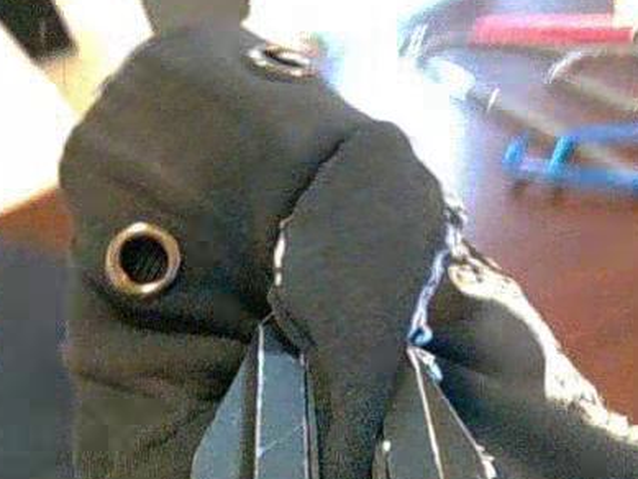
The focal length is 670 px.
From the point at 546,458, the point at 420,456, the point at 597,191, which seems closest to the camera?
the point at 420,456

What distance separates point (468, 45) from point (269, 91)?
46.4cm

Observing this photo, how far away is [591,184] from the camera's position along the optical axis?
397mm

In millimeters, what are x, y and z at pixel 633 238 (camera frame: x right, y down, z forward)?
(163, 0, 360)

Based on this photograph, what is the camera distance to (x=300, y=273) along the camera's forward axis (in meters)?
0.091

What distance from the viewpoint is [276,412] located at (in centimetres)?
7.8

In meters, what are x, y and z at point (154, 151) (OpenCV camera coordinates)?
(-0.028, -0.015, 0.110)

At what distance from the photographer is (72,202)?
117mm

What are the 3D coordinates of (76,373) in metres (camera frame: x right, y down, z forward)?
(-0.042, 0.023, 0.113)

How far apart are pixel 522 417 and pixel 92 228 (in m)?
0.077

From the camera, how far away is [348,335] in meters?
0.084

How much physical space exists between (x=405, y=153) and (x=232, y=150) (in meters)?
0.027

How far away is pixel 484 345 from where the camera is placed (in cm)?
11.2

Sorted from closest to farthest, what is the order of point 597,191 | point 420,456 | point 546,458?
point 420,456 → point 546,458 → point 597,191

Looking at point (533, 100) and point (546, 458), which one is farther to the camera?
point (533, 100)

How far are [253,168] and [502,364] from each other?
0.053m

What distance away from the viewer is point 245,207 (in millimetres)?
103

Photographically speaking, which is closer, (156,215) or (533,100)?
(156,215)

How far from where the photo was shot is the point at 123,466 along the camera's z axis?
0.327 feet

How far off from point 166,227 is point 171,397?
1.09 inches

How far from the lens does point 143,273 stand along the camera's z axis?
0.108m

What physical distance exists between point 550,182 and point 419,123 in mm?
112
